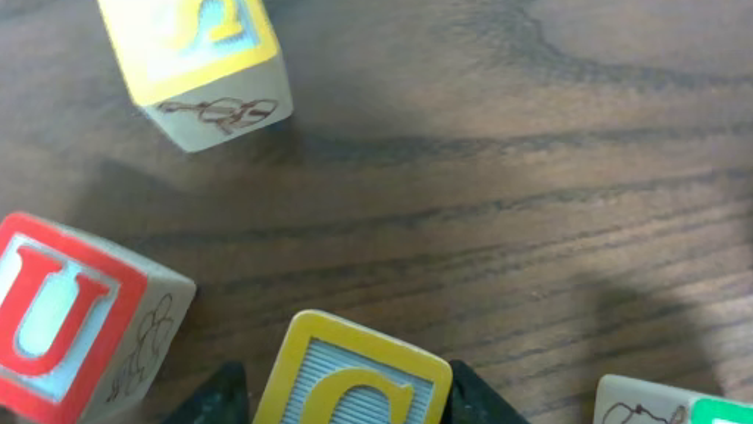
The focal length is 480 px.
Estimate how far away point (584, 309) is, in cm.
11.3
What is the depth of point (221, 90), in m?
0.097
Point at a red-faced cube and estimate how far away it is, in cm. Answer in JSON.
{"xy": [59, 329], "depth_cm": 8.3}
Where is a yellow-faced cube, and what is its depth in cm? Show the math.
Position in the image: (190, 30)
Endpoints: (124, 73), (268, 22)
Span in the image = sqrt((268 - 124)^2 + (73 - 22)^2) = 153 px
Real span: about 3.0 cm
Distance from the camera = focal length * real span / span in the image = 480 * 3.0 / 153 = 9.4 cm
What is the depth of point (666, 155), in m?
0.121
